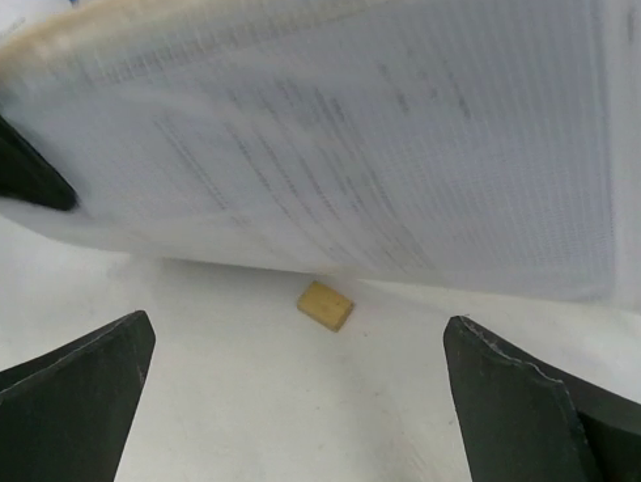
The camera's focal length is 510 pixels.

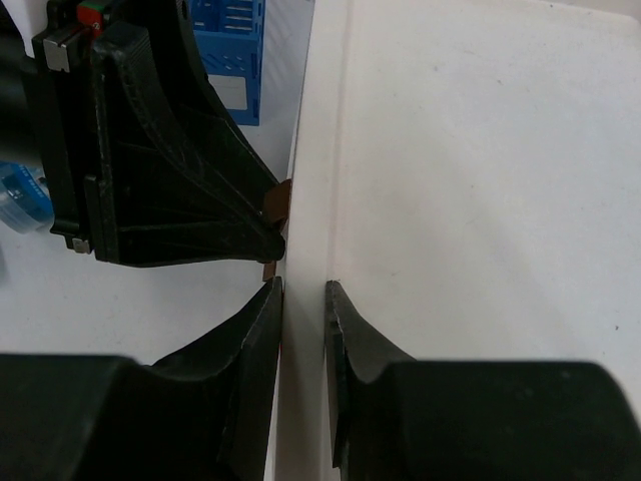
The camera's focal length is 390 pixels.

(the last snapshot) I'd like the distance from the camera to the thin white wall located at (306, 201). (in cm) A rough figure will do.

The depth is 16 cm.

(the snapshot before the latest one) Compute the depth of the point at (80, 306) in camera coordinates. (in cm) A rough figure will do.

38 cm, roughly.

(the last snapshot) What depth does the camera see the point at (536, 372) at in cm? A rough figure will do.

I'd say 3 cm.

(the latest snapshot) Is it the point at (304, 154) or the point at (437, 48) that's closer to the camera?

the point at (304, 154)

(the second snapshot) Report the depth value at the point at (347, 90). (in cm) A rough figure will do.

20 cm.

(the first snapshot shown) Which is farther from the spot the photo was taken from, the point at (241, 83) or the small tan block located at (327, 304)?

The small tan block located at (327, 304) lies farther out.

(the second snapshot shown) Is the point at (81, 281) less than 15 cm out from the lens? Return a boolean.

False

